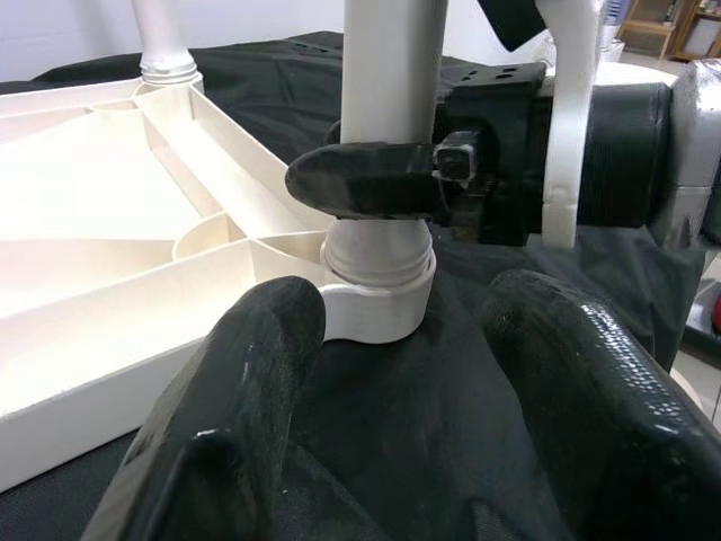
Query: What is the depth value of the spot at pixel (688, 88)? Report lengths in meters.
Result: Approximately 0.117 meters.
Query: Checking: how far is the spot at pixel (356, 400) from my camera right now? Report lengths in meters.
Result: 0.175 meters or so.
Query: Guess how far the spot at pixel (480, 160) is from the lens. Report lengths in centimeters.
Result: 12.9 centimeters or so.
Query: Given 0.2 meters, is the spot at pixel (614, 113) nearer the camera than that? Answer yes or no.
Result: Yes
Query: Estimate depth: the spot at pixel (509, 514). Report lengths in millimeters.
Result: Looks like 143 millimeters.
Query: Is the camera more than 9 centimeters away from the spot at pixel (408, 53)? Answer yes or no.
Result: Yes
